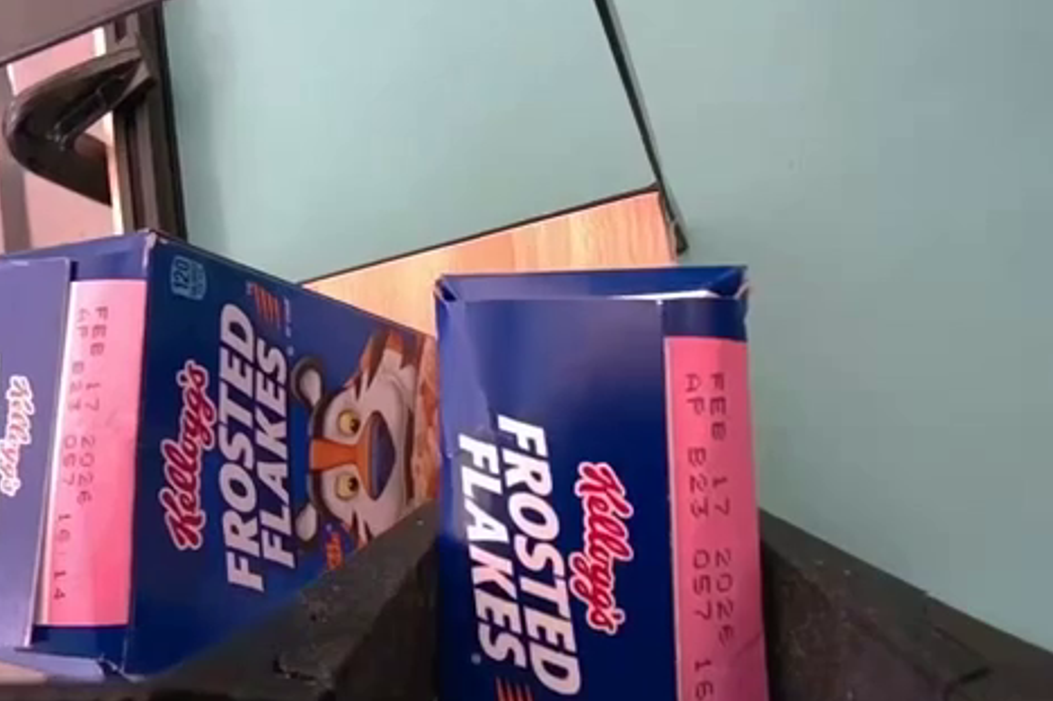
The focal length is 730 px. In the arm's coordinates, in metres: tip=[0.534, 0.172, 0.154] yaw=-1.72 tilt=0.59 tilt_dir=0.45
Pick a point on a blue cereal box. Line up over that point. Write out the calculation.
Blue cereal box: at (603, 666)
Spot straight below the gripper: (590, 533)
Gap right in the picture ~ 0.009 m
Gap up in the picture ~ -0.014 m
Picture right, in the arm's axes = (cos(yaw), sin(yaw)) = (cos(-1.72), sin(-1.72)) = (-0.149, -0.989)
Picture up, in the arm's axes = (-sin(yaw), cos(yaw)) = (0.989, -0.149)
Move = gap right * picture right + gap up * picture up = 0.009 * (-0.149, -0.989) + (-0.014) * (0.989, -0.149) = (-0.015, -0.007) m
Target = tip + move = (0.534, 0.172) + (-0.015, -0.007) = (0.519, 0.165) m
Length of the move = sqrt((-0.015)**2 + (-0.007)**2) = 0.017 m
Lined up before moving (within 0.02 m)? 0.017 < 0.02, so yes
